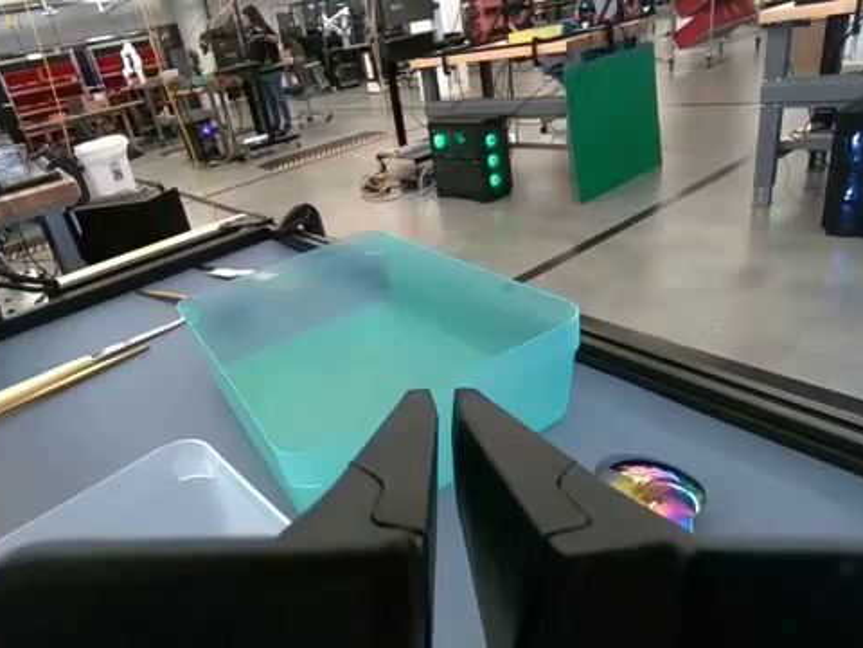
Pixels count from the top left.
Is the gripper currently to the right of the teal tray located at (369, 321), so that it must move left? (Y/N)
Y.
Determine if the end effector, advanced 20 centimetres along its pointing direction, would still be short of the teal tray. (Y/N)
Y.
